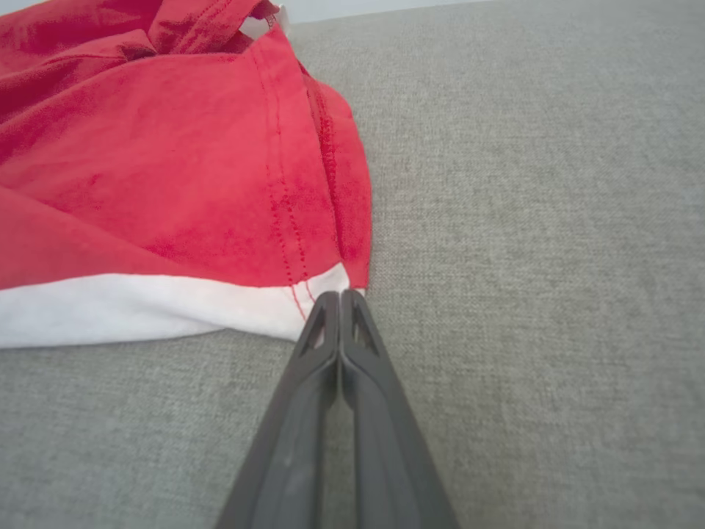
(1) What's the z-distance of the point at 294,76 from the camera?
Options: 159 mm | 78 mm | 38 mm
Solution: 159 mm
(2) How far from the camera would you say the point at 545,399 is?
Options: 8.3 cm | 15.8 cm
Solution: 8.3 cm
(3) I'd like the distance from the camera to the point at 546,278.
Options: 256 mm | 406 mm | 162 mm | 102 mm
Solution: 102 mm
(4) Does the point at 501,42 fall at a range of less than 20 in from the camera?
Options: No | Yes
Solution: Yes
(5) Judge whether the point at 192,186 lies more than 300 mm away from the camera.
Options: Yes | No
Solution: No
